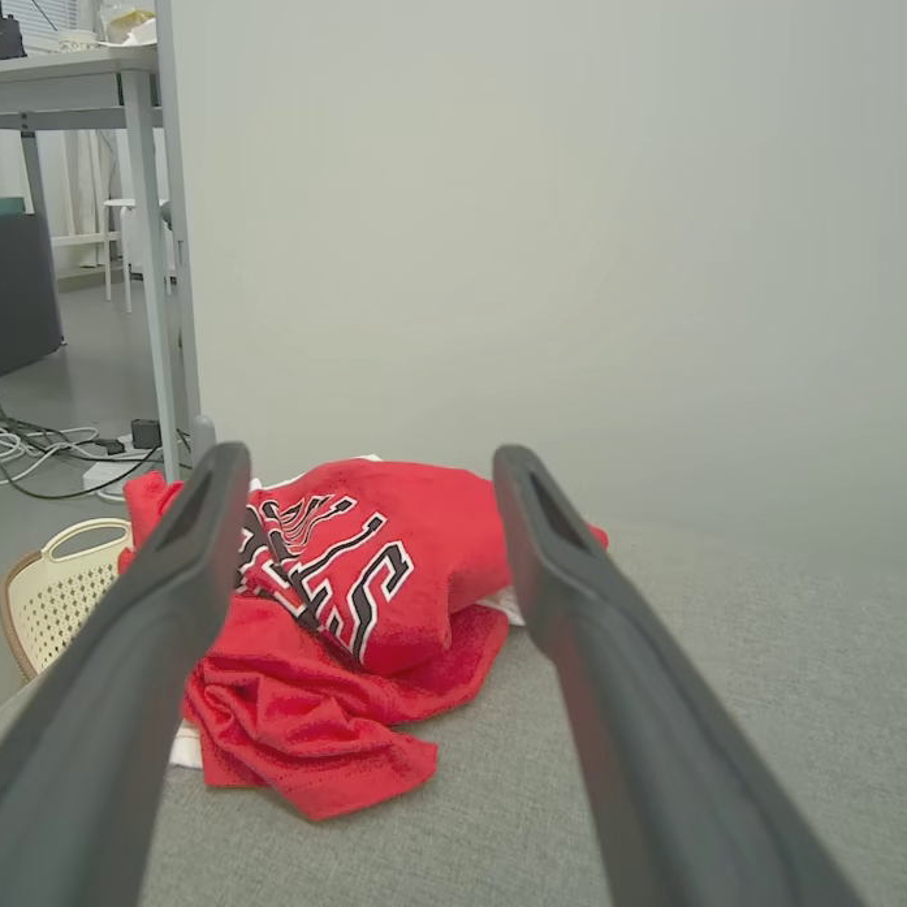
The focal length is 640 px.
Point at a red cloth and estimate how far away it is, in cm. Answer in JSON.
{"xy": [354, 651], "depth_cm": 29.1}
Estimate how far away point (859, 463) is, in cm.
65.2
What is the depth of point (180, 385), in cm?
115.6
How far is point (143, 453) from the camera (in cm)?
139.8
